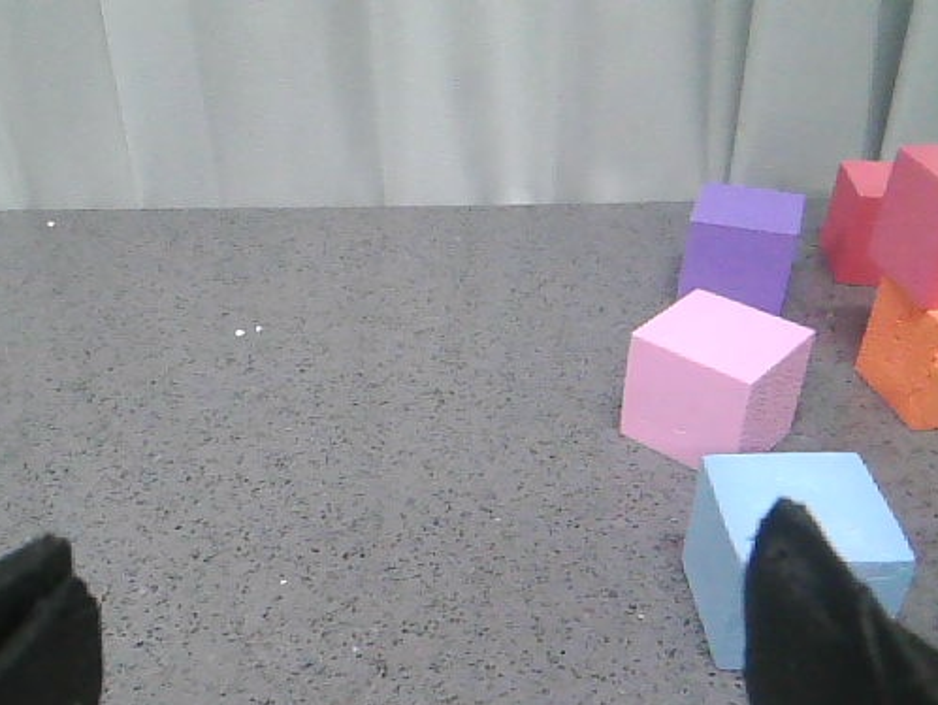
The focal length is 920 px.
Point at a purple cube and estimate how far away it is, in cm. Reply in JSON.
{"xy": [743, 234], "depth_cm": 52.5}
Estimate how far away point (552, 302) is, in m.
0.582
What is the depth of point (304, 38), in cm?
64.4
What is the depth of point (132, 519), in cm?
42.2
